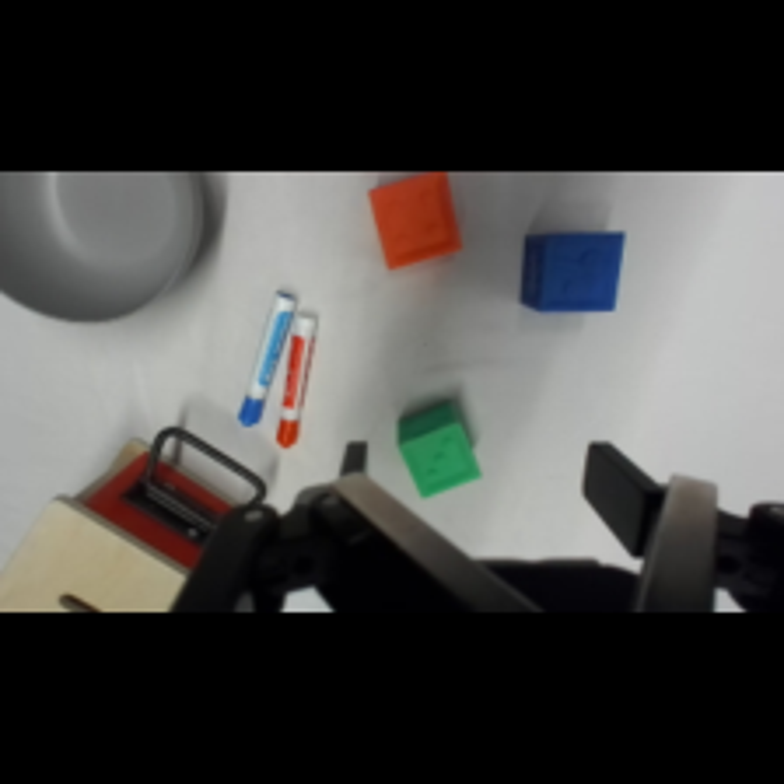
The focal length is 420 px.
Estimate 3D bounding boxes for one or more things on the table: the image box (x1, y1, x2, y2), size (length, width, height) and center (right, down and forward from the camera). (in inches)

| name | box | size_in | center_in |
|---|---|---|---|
| blue cube | [522, 234, 626, 312] | [2.4, 2.0, 2.0] | [5.2, -3.6, 12.8] |
| green cube | [399, 402, 480, 497] | [2.4, 2.2, 2.0] | [1.5, 1.8, 14.4] |

